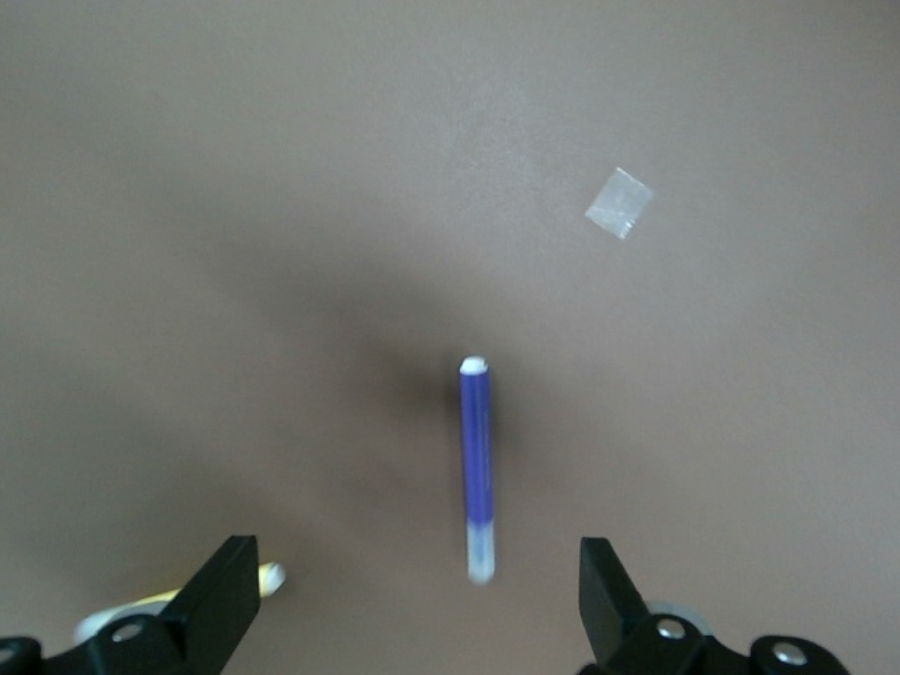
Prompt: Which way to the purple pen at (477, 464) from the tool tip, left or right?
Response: right

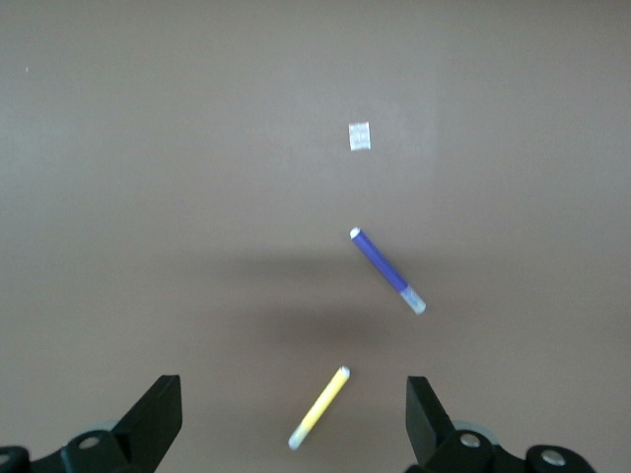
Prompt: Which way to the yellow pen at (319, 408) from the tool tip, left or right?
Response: right

